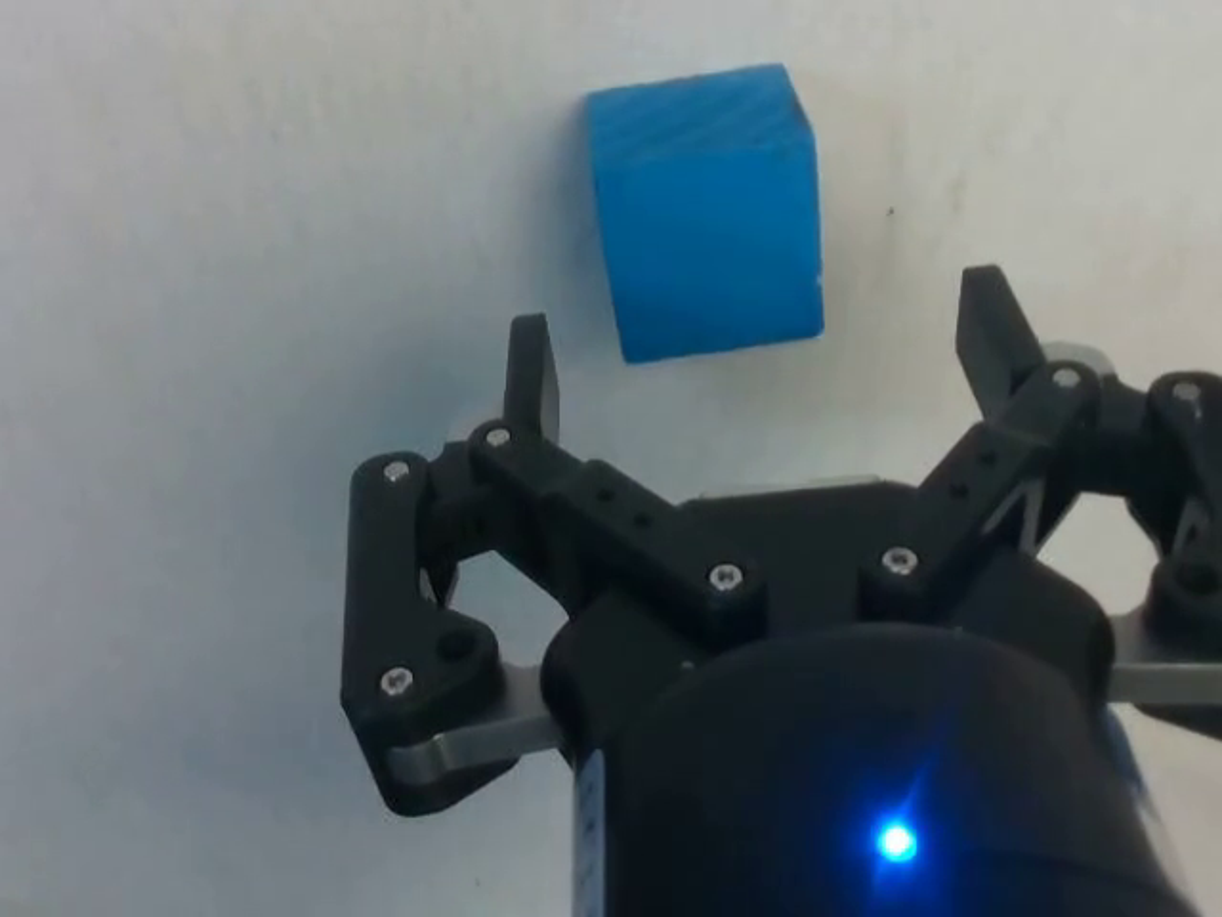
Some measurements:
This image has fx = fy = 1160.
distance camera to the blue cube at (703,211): 25.6 cm
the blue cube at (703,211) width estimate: 4.8 cm
